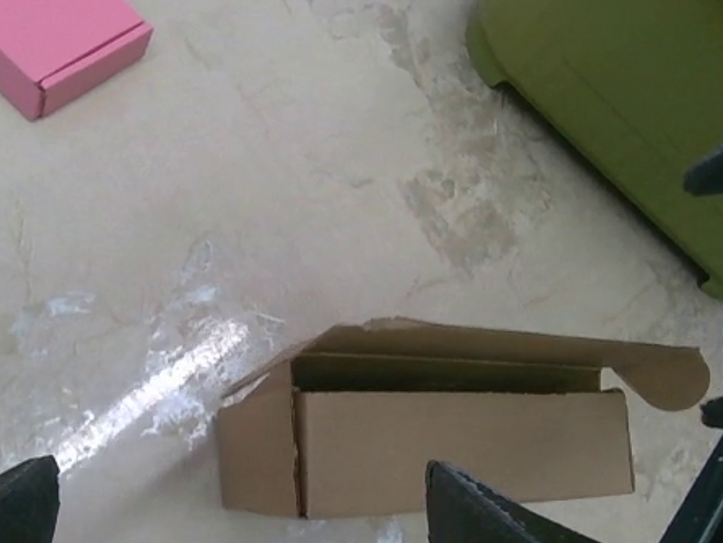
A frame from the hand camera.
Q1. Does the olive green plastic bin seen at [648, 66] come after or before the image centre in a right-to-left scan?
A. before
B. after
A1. A

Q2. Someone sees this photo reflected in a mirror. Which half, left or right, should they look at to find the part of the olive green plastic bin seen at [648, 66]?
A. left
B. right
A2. A

